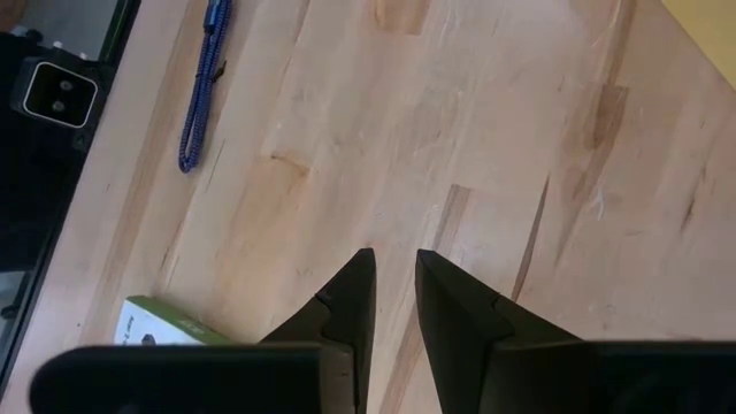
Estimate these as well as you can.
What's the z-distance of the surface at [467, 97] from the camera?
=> Approximately 20.2 cm.
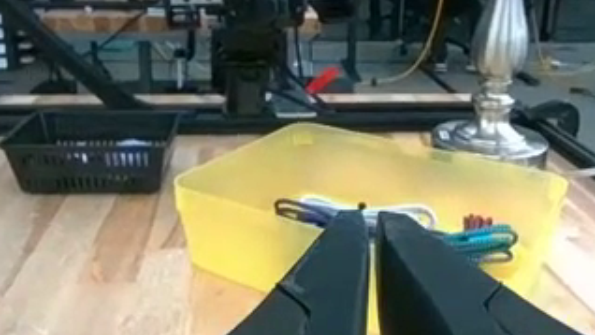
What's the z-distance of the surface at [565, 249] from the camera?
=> Approximately 50.0 cm.
